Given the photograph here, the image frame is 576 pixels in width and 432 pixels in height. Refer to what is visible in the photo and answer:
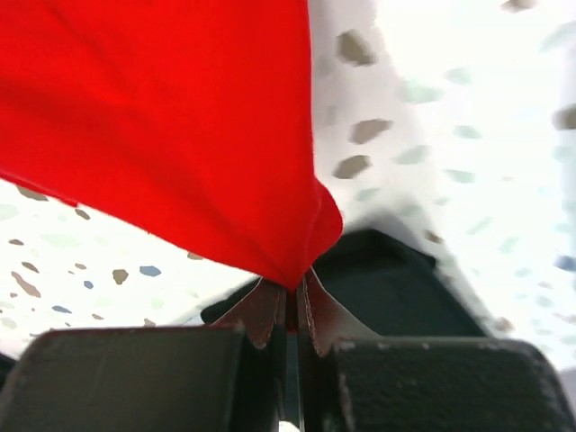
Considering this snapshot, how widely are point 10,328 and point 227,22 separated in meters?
0.336

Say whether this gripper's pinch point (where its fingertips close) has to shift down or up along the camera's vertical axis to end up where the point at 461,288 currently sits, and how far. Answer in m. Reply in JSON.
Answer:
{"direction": "down", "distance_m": 0.030}

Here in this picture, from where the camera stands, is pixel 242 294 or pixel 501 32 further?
pixel 242 294

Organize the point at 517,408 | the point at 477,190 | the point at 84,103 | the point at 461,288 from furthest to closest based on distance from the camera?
1. the point at 461,288
2. the point at 477,190
3. the point at 84,103
4. the point at 517,408

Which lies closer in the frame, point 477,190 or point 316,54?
point 316,54

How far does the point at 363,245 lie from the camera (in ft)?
0.690

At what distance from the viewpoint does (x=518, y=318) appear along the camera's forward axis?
0.901 ft

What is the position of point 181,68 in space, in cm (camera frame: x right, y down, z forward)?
(-5.2, -7.0, 16.0)

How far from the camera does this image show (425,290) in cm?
21.9

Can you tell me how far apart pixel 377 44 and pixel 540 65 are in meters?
0.075

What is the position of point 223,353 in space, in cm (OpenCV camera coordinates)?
(-0.7, 1.2, 3.3)

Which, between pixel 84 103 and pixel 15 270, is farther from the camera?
pixel 15 270

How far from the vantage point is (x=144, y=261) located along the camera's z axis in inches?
9.97

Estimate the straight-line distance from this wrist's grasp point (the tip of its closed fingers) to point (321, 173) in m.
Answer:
0.070

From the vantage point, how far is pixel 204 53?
6.14 inches

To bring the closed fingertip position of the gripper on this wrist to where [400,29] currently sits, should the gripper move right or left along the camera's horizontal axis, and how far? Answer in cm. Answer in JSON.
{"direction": "right", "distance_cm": 4.7}

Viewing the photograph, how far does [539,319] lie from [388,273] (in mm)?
165

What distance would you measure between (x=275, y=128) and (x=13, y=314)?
301 millimetres

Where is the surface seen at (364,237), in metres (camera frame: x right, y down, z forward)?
(0.042, 0.009, 0.214)

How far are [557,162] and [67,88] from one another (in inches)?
10.00

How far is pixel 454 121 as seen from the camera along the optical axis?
0.581ft

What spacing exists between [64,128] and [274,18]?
0.117m

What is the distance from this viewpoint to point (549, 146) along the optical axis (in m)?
0.183

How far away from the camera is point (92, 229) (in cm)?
23.6

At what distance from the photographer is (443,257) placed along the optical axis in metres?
0.237

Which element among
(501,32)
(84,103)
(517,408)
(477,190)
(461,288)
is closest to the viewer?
(517,408)

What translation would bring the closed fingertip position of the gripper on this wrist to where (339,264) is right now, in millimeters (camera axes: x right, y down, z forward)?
(28, 7, 62)
